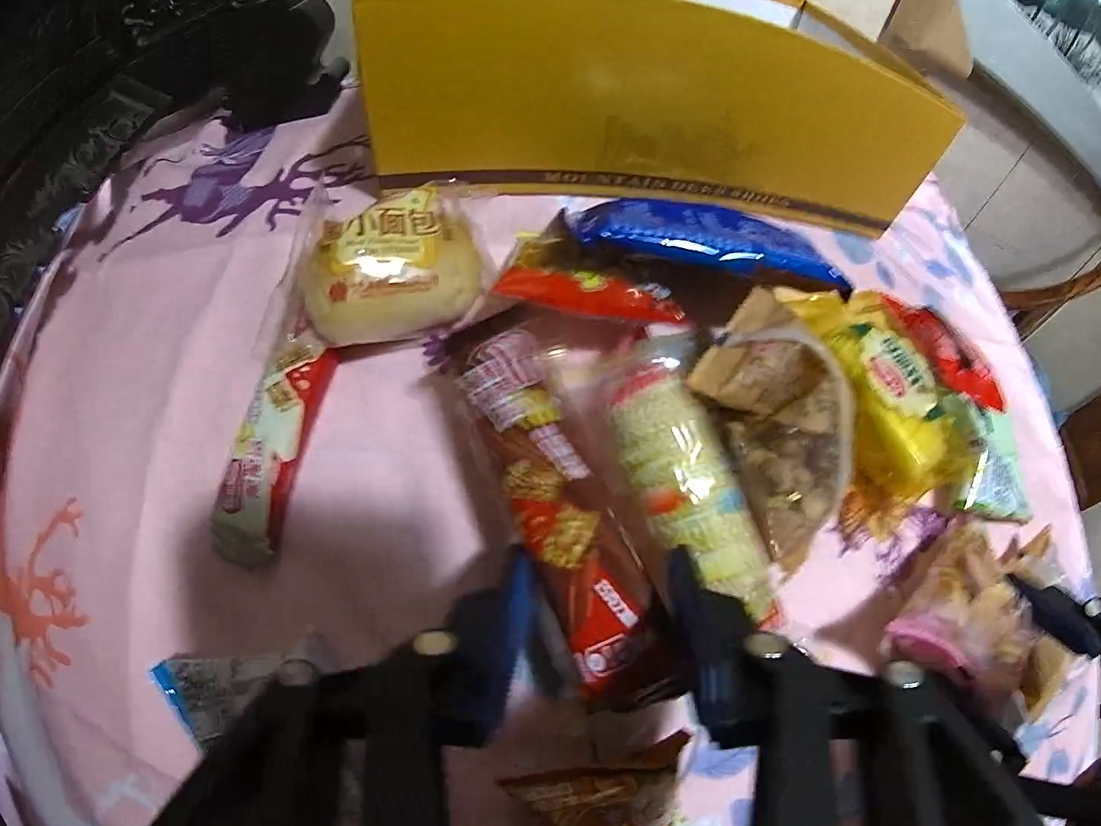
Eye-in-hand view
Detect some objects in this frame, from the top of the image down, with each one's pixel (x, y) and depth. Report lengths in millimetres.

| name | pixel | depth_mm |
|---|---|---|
| blue snack package | [700, 234] | 154 |
| wrapped bread bun | [408, 264] | 147 |
| red snack packet | [579, 291] | 161 |
| red snack packet | [958, 365] | 179 |
| yellow snack bag | [906, 443] | 152 |
| clear plastic snack bag | [672, 456] | 130 |
| green yellow snack package | [993, 488] | 165 |
| red snack packet | [249, 510] | 124 |

